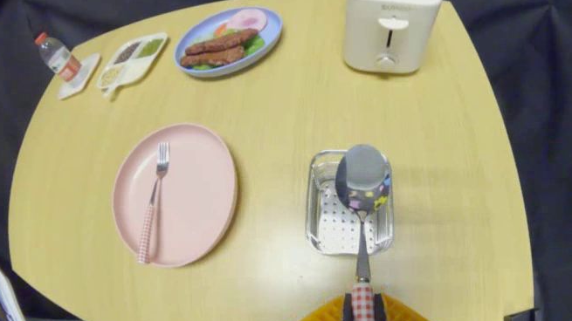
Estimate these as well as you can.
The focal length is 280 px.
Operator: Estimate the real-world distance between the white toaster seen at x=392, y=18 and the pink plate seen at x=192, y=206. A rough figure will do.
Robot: approx. 37 centimeters
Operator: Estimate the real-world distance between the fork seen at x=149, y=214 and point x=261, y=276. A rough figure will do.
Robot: approx. 18 centimeters
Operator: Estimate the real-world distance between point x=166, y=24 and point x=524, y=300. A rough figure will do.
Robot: approx. 96 centimeters
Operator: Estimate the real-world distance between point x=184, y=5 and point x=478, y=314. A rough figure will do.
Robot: approx. 102 centimeters
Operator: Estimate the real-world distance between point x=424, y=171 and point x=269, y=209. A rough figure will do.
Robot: approx. 21 centimeters
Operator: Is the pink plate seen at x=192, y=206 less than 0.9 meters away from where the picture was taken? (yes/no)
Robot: yes
